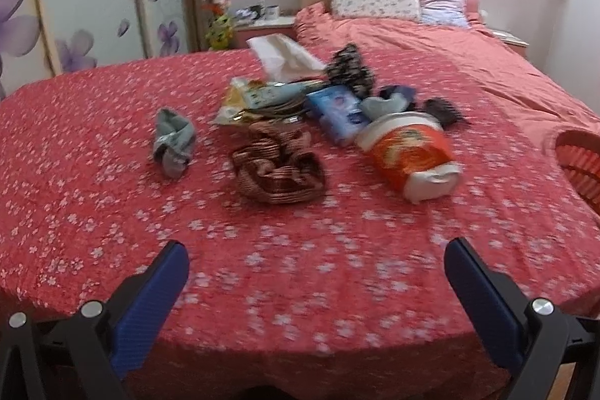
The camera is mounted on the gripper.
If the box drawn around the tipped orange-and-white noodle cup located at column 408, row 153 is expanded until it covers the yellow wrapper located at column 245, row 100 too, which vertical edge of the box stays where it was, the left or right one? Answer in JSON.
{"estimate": "right"}
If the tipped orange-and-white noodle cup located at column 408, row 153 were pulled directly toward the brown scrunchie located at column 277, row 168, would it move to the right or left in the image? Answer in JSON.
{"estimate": "left"}
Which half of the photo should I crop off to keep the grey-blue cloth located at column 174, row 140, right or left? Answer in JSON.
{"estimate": "right"}
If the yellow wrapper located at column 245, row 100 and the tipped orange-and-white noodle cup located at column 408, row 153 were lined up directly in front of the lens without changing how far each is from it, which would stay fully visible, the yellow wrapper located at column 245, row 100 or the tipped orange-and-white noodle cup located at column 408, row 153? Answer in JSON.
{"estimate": "the tipped orange-and-white noodle cup"}
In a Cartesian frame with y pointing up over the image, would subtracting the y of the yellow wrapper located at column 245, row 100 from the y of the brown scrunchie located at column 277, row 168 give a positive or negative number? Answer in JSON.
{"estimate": "negative"}
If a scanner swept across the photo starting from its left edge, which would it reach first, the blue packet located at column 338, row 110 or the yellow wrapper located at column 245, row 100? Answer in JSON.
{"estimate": "the yellow wrapper"}
